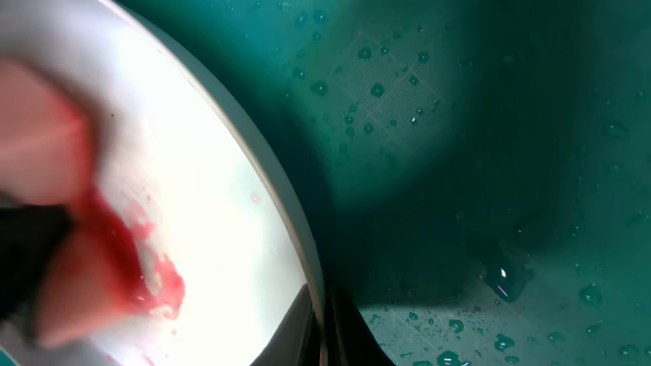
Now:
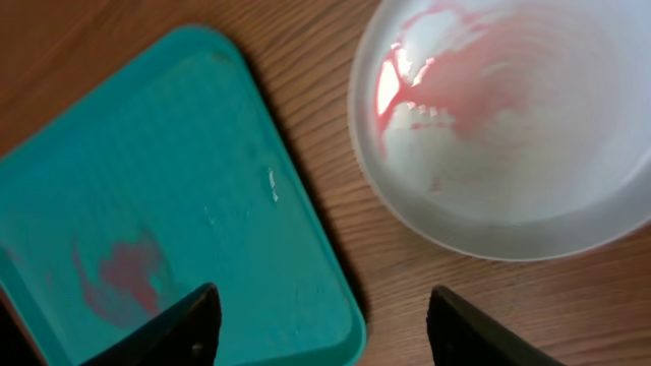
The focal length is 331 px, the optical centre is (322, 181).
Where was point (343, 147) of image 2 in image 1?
out of view
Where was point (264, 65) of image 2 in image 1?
out of view
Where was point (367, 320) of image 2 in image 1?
out of view
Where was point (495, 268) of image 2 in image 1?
out of view
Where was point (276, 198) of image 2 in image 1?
out of view
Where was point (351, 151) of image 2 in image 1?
out of view
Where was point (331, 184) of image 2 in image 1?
out of view
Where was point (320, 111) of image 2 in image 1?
out of view
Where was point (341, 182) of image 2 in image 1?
out of view
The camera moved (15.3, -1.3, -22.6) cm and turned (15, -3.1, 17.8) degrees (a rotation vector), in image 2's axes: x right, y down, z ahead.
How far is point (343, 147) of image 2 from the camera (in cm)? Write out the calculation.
Match in image 1: out of view, so can't triangulate
Depth ~ 24.7 cm
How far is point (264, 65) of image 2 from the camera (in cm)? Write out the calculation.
Match in image 1: out of view, so can't triangulate
Depth ~ 25.1 cm
